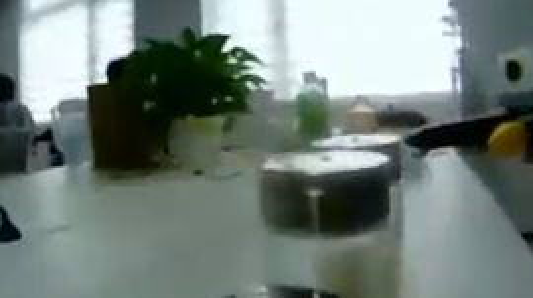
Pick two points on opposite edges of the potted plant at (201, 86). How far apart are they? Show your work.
Physical span ≈ 33.0 cm
Endpoints: (150, 126), (247, 51)
Span in pixels = √((247 − 150)² + (126 − 51)²) = 123 px
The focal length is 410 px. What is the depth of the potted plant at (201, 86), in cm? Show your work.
Distance = focal length × physical span / span in pixels = 410 × 33.0 / 123 = 110.0 cm
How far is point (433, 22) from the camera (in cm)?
233.2
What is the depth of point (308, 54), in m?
2.641
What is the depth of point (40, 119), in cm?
367.9
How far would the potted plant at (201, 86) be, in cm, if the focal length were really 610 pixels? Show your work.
Distance = focal length × physical span / span in pixels = 610 × 33.0 / 123 = 163.7 cm
